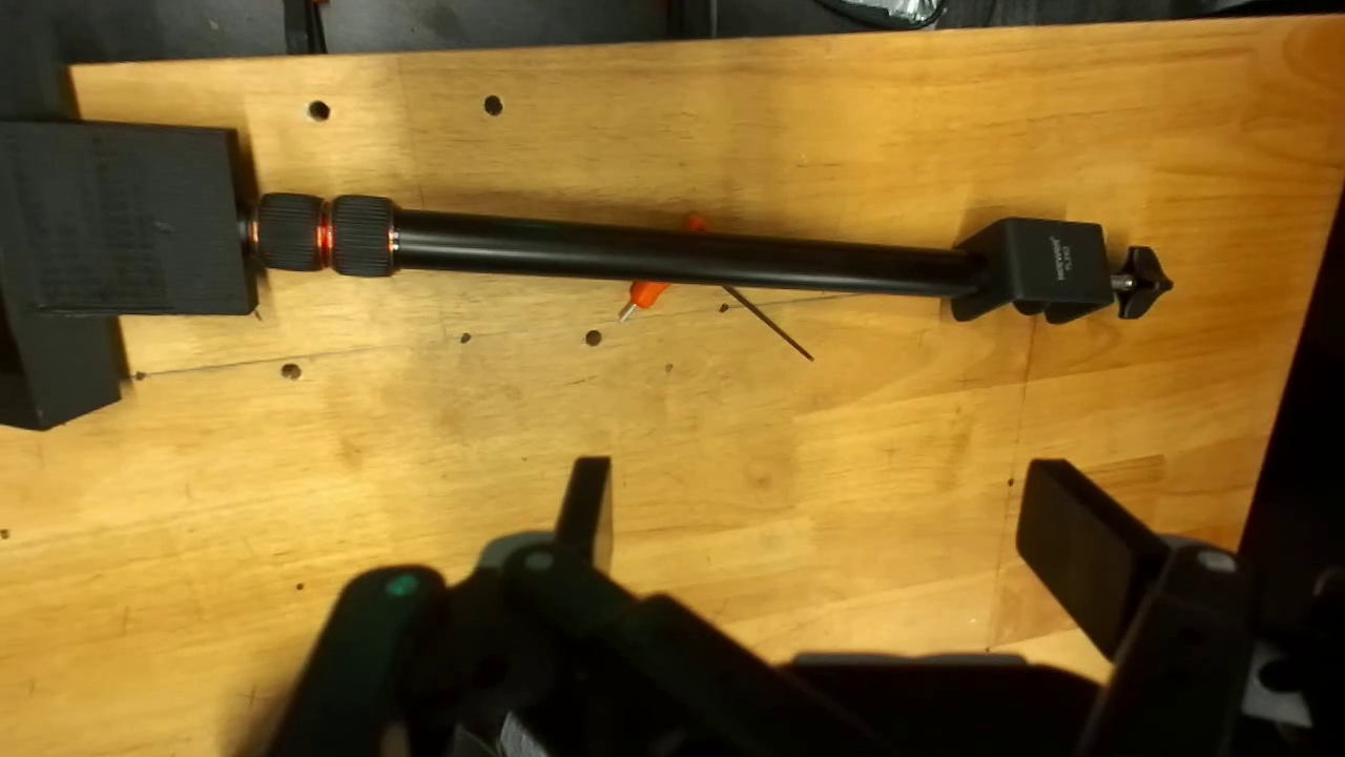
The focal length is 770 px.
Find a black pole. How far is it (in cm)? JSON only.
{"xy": [673, 256], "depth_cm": 38.8}
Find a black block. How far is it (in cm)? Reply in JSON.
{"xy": [127, 222], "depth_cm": 32.2}
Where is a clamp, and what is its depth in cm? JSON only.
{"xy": [1056, 267], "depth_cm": 44.0}
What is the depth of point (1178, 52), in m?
0.460
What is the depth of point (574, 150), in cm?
39.6
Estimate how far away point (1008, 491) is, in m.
0.555
